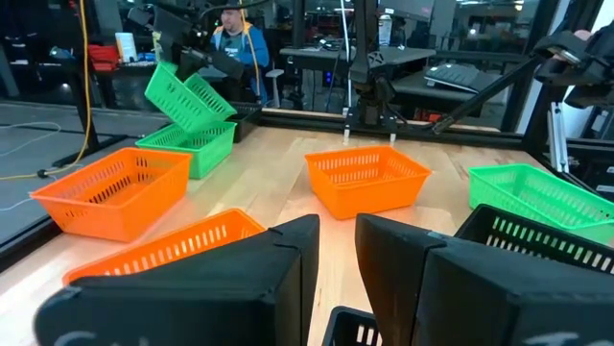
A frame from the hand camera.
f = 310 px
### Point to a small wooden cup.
I'd need a view that shows the small wooden cup, and this one doesn't.

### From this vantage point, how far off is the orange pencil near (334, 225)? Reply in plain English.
I can't see the orange pencil here.

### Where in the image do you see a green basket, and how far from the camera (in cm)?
(187, 96), 56.9cm

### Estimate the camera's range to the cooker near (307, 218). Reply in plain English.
There isn't a cooker in this view.

